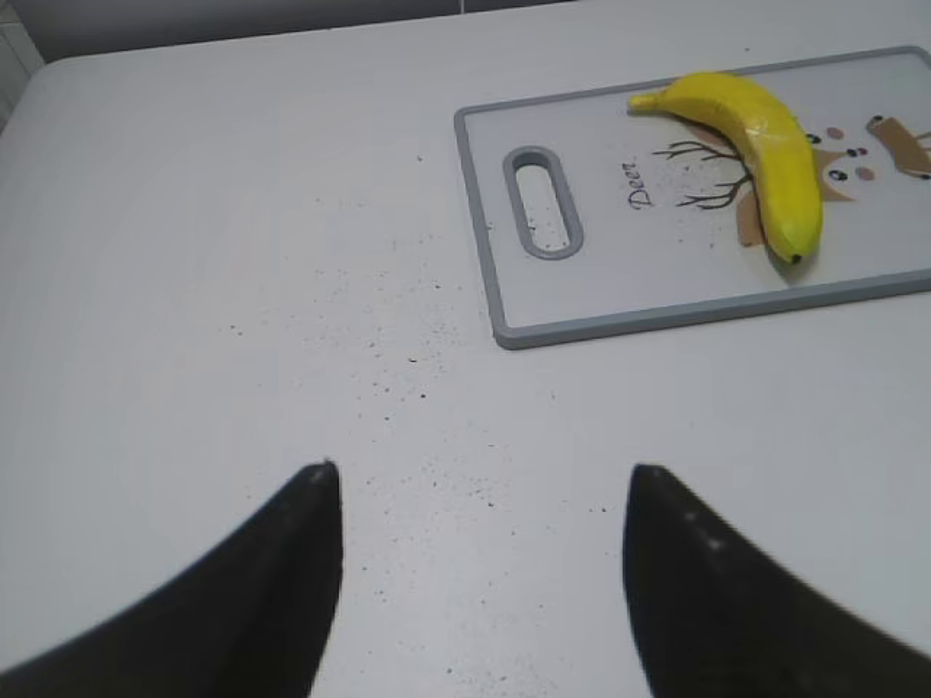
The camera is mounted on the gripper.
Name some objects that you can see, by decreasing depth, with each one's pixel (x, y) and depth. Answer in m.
white cutting board: [662, 246]; 0.440 m
yellow banana: [778, 156]; 0.437 m

